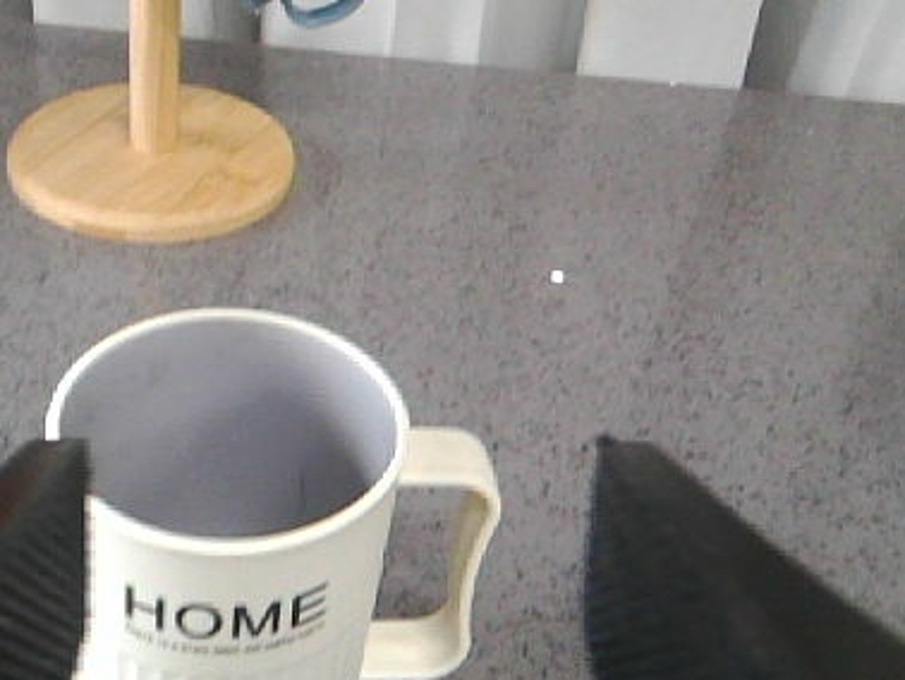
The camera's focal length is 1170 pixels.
In this image, the cup at <257, 448> sits on the gripper's left.
Depth-wise, along the approach, the cup at <257, 448> lies in front of the fingers by 18.6 cm.
